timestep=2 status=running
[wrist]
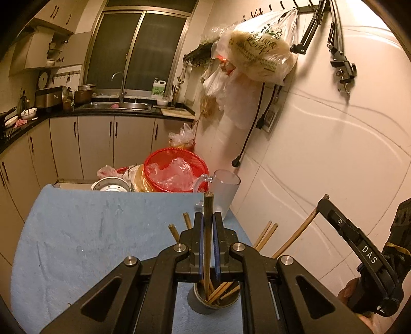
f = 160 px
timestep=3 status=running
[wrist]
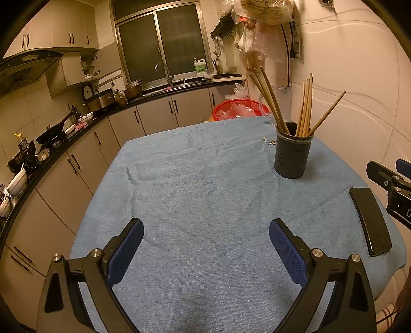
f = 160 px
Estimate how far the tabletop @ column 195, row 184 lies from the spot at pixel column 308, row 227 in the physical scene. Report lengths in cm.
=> 23.6
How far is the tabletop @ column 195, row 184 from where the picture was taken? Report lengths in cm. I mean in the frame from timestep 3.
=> 33.3
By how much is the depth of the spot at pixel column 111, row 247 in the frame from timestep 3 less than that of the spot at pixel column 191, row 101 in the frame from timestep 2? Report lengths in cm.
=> 130.7
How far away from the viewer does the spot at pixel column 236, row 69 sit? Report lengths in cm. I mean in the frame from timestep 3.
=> 134.2
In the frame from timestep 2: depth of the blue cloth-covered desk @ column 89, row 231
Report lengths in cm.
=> 30.8
